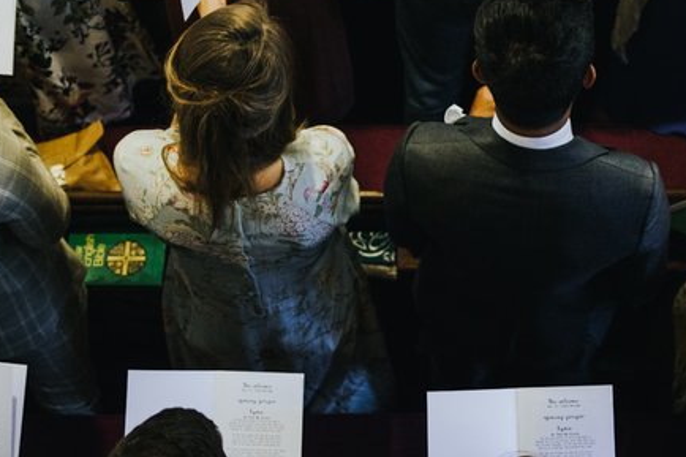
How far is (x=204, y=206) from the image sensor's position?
213 cm

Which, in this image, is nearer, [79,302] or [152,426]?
[152,426]

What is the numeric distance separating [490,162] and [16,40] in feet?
5.18

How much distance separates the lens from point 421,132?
2.14m

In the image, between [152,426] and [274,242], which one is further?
[274,242]

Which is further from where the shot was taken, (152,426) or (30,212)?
(30,212)

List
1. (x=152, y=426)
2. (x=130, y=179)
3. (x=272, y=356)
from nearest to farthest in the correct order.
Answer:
(x=152, y=426)
(x=130, y=179)
(x=272, y=356)

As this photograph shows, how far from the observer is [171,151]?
213 centimetres

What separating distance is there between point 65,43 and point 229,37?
4.18 ft

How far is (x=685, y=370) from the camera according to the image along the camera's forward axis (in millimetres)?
2817

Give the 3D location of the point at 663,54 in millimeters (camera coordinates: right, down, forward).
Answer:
(823, -448, 2949)

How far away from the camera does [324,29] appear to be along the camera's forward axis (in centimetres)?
311

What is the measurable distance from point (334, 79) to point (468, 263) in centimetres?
107

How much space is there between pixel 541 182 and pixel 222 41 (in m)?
0.60

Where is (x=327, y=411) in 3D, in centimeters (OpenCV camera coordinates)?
(-4, 45, 285)

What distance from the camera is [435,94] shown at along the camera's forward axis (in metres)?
3.21

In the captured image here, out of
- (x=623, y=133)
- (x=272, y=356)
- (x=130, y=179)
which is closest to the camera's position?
(x=130, y=179)

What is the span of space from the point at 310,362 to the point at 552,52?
1.03 metres

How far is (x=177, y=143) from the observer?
2126mm

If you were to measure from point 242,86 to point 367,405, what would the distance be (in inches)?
46.6

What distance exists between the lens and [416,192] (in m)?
2.15

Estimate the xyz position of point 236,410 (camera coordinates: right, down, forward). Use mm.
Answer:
(-206, 353, 2269)
